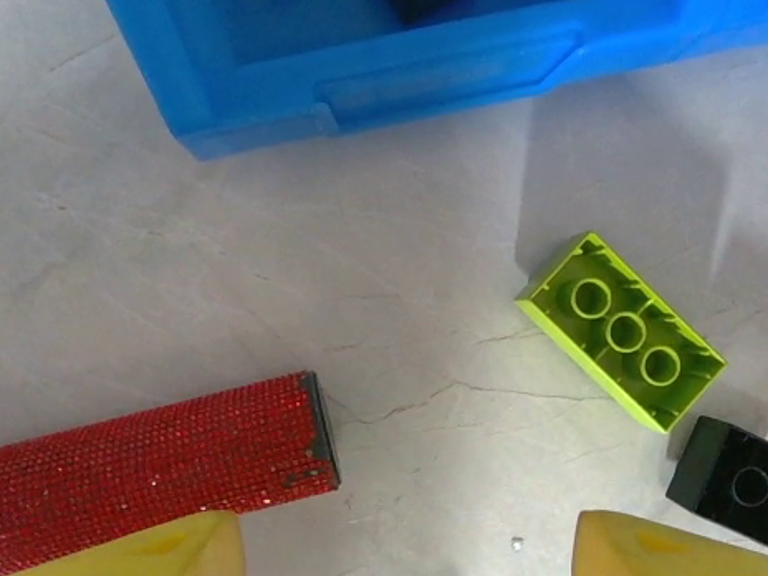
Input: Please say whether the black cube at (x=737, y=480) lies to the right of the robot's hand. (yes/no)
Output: Yes
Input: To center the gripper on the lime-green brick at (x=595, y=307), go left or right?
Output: Right
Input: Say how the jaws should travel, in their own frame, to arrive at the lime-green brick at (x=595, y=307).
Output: 6.3cm to the right, then 2.3cm down, then 12.3cm forward
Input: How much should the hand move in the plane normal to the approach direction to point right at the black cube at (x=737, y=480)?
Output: 10.9cm to the right, then 7.3cm down
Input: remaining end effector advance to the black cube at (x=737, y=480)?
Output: Around 9.5cm
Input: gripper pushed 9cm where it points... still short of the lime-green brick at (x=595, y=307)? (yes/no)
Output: Yes
